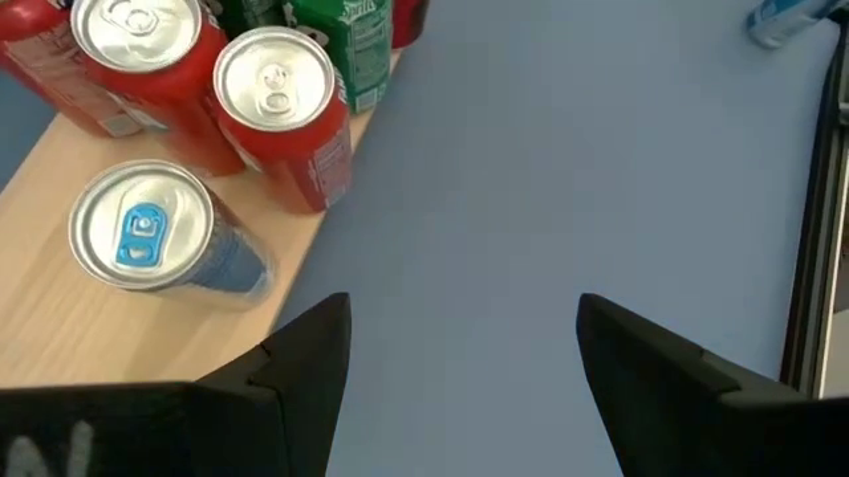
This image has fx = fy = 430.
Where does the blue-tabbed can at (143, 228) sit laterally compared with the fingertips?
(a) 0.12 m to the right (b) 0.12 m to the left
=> (b) 0.12 m to the left
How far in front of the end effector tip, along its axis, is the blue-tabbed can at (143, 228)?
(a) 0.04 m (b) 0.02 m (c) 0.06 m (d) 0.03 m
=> (c) 0.06 m
